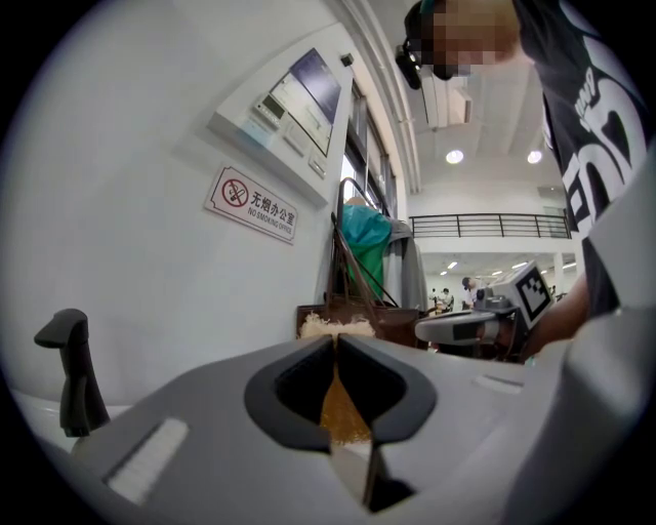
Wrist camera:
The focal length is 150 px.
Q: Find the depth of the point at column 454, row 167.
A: Close to 3.91 m.
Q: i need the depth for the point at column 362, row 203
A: The point at column 362, row 203 sits about 0.70 m away.
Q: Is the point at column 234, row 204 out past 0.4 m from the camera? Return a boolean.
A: False
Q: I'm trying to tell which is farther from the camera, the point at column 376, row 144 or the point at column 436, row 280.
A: I think the point at column 436, row 280.
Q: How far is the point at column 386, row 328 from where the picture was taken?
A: Approximately 0.35 m.
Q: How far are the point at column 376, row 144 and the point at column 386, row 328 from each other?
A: It comes to 4.25 m.
